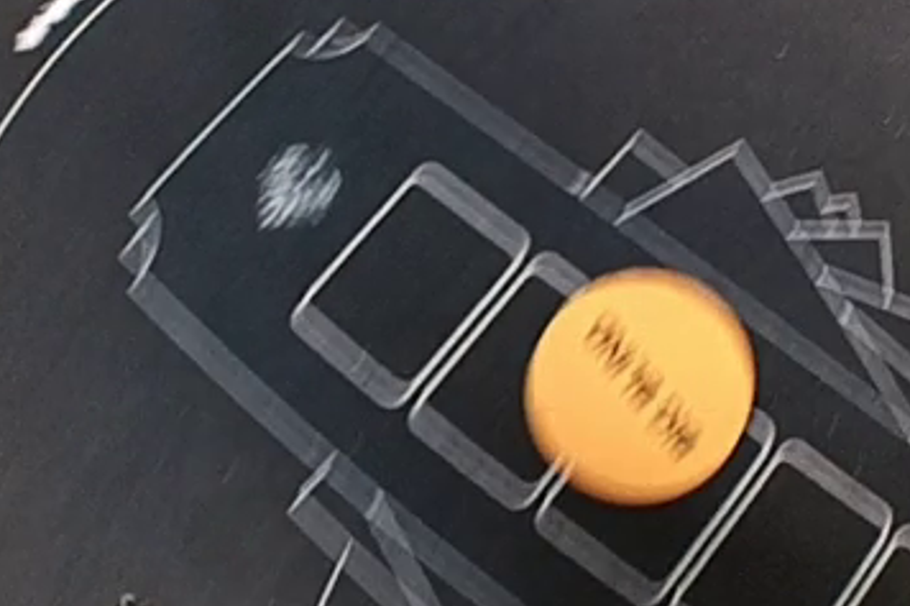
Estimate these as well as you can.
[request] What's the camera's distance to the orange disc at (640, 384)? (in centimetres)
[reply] about 18.5 cm
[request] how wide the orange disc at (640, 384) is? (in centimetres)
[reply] about 5.1 cm
